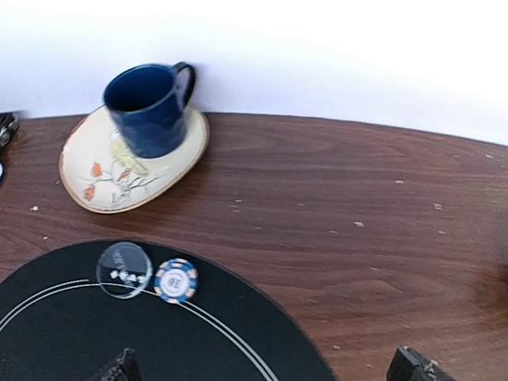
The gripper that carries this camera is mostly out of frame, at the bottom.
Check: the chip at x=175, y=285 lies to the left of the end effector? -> yes
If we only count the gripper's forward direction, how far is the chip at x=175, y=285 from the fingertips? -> 16.6cm
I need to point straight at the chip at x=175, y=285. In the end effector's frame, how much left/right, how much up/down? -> 8.5cm to the left; 9.6cm down
